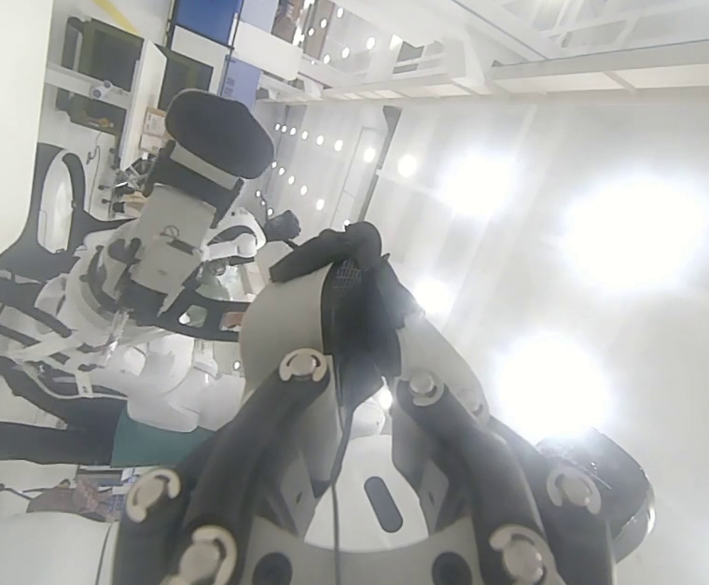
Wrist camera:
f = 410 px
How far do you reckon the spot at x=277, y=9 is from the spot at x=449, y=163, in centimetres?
304.0 cm
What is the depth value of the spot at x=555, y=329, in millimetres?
4101 mm
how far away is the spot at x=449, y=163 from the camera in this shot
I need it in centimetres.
551.4 cm
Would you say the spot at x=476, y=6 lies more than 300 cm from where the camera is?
yep
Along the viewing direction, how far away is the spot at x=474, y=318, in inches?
193.9 in
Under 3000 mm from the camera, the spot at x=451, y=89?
nope
